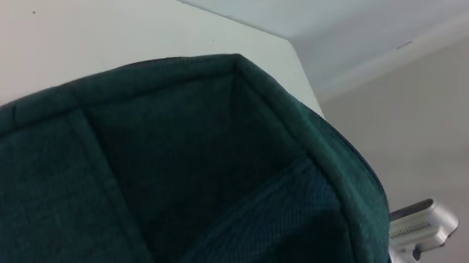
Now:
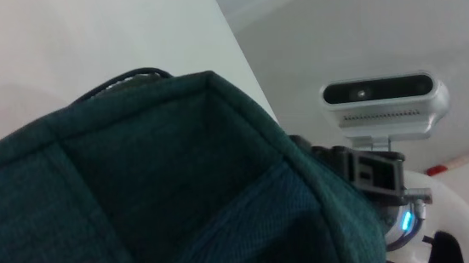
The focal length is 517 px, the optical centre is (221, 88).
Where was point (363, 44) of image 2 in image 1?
[447, 127]
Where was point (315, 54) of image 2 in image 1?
[396, 133]
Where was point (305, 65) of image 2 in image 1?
[385, 143]
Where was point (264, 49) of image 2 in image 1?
[345, 123]
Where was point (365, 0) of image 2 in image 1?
[450, 83]
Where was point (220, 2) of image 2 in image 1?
[307, 76]
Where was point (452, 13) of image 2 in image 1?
out of view
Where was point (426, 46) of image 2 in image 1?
out of view
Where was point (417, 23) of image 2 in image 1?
out of view
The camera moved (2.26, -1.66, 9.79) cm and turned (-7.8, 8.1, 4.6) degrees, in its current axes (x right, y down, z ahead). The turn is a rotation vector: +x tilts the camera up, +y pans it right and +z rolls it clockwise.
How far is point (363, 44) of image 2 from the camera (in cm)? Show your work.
In image 1: (447, 127)
Lens distortion: small
Without the rotation = (447, 127) rotated by (7.8, -8.1, -4.6) degrees = (364, 42)
Disparity in y = 42 − 44 = -2 px, too small to triangulate
Depth ≈ 151.0 cm
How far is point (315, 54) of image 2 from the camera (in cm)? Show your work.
In image 1: (396, 133)
Lens distortion: small
Without the rotation = (396, 133) rotated by (7.8, -8.1, -4.6) degrees = (318, 51)
Disparity in x = 318 − 315 = 3 px, too small to triangulate
Depth ≈ 155.1 cm
